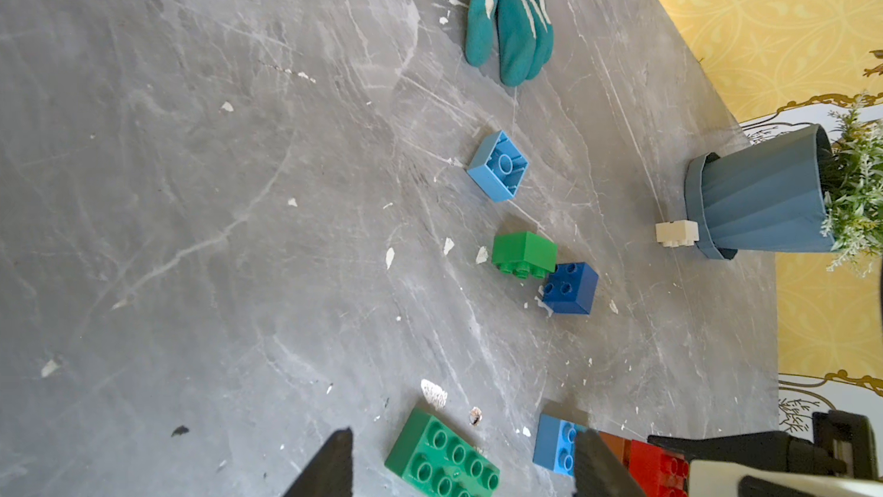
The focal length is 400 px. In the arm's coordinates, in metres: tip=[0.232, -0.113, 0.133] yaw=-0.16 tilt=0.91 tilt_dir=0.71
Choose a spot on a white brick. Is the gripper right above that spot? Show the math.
White brick: pixel (675, 234)
Going straight down, the gripper lands at: (292, 380)
Offset right in the image: about 0.383 m
Offset up in the image: about 0.101 m
Image right, in the arm's axes = (cos(yaw), sin(yaw)) = (cos(-0.16), sin(-0.16)) = (0.987, -0.159)
Image up, in the arm's axes = (-sin(yaw), cos(yaw)) = (0.159, 0.987)
Move = offset right * image right + offset up * image up = 0.383 * (0.987, -0.159) + 0.101 * (0.159, 0.987) = (0.394, 0.039) m
Goal = tip + move = (0.232, -0.113) + (0.394, 0.039) = (0.626, -0.074) m
Distance to move = sqrt(0.394^2 + 0.039^2) = 0.396 m
Lined up (within 0.02 m)? 0.396 >= 0.02, so no
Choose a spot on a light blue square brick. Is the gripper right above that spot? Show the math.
Light blue square brick: pixel (498, 173)
Going straight down, the gripper lands at: (292, 380)
Offset right in the image: about 0.119 m
Offset up in the image: about 0.114 m
Image right, in the arm's axes = (cos(yaw), sin(yaw)) = (cos(-0.16), sin(-0.16)) = (0.987, -0.159)
Image up, in the arm's axes = (-sin(yaw), cos(yaw)) = (0.159, 0.987)
Move = offset right * image right + offset up * image up = 0.119 * (0.987, -0.159) + 0.114 * (0.159, 0.987) = (0.136, 0.094) m
Goal = tip + move = (0.232, -0.113) + (0.136, 0.094) = (0.368, -0.019) m
Distance to move = sqrt(0.136^2 + 0.094^2) = 0.165 m
Lined up (within 0.02 m)? 0.165 >= 0.02, so no
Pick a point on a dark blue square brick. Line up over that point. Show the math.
Dark blue square brick: pixel (569, 288)
Going straight down, the gripper lands at: (292, 380)
Offset right in the image: about 0.185 m
Offset up in the image: about 0.043 m
Image right, in the arm's axes = (cos(yaw), sin(yaw)) = (cos(-0.16), sin(-0.16)) = (0.987, -0.159)
Image up, in the arm's axes = (-sin(yaw), cos(yaw)) = (0.159, 0.987)
Move = offset right * image right + offset up * image up = 0.185 * (0.987, -0.159) + 0.043 * (0.159, 0.987) = (0.189, 0.013) m
Goal = tip + move = (0.232, -0.113) + (0.189, 0.013) = (0.421, -0.100) m
Distance to move = sqrt(0.189^2 + 0.013^2) = 0.189 m
Lined up before the move (within 0.02 m)? 0.189 >= 0.02, so no
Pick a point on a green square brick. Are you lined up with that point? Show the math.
Green square brick: pixel (524, 253)
Going straight down, the gripper lands at: (292, 380)
Offset right in the image: about 0.131 m
Offset up in the image: about 0.064 m
Image right, in the arm's axes = (cos(yaw), sin(yaw)) = (cos(-0.16), sin(-0.16)) = (0.987, -0.159)
Image up, in the arm's axes = (-sin(yaw), cos(yaw)) = (0.159, 0.987)
Move = offset right * image right + offset up * image up = 0.131 * (0.987, -0.159) + 0.064 * (0.159, 0.987) = (0.139, 0.042) m
Goal = tip + move = (0.232, -0.113) + (0.139, 0.042) = (0.371, -0.071) m
Distance to move = sqrt(0.139^2 + 0.042^2) = 0.145 m
Lined up (within 0.02 m)? 0.145 >= 0.02, so no
